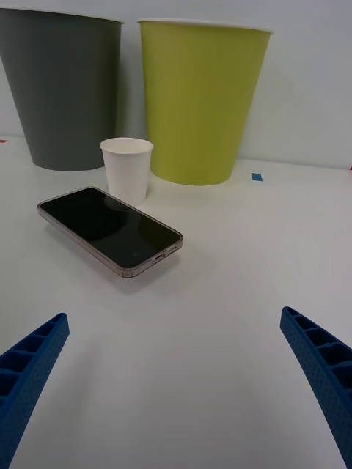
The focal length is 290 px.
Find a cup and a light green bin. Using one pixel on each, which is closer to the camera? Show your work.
Cup: at (127, 168), depth ≈ 37.4 cm
Light green bin: at (198, 103), depth ≈ 41.6 cm
Comparison: 37.4 < 41.6
Answer: cup
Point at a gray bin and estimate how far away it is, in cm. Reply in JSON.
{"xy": [67, 96], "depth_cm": 43.9}
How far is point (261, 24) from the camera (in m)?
0.500
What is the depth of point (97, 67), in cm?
43.7
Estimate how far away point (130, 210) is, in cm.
32.8
